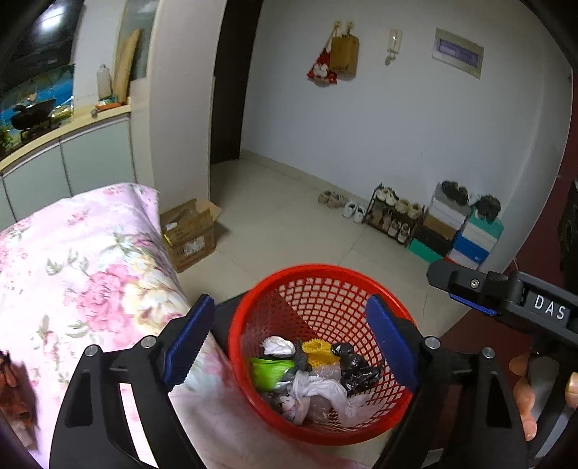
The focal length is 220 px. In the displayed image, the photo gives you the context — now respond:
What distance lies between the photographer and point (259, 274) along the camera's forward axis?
1115mm

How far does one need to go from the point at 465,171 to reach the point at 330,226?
1139mm

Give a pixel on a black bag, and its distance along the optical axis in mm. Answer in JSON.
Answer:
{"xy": [356, 368], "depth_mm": 229}

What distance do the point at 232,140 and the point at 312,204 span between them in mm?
1169

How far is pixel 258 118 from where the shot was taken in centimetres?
201.6

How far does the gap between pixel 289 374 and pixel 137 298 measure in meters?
0.18

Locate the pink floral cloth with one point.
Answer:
(90, 271)

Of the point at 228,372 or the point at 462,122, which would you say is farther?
the point at 462,122

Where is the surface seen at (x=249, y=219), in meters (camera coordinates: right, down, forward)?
(-0.260, -0.135, 1.462)

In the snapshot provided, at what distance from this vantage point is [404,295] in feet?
3.78

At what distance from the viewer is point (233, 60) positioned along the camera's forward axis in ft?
5.06

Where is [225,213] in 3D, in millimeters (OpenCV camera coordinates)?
(-432, -175, 1471)

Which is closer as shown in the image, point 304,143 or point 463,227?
point 463,227

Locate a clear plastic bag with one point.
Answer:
[318, 390]

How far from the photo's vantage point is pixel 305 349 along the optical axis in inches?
11.23

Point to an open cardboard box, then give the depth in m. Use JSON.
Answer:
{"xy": [190, 235], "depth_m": 0.969}

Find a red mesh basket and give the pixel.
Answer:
(325, 269)

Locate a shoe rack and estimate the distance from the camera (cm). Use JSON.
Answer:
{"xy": [394, 217], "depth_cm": 149.7}

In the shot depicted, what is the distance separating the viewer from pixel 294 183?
199.1cm

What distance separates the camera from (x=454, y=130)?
1.10m

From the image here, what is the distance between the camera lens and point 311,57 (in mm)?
1410

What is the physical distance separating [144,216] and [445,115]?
1768 millimetres
